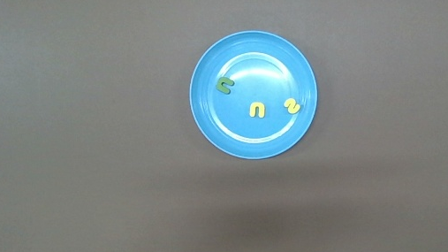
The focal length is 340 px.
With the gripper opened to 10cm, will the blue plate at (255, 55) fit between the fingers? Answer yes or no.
no
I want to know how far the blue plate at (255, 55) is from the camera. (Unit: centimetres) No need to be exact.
about 54cm
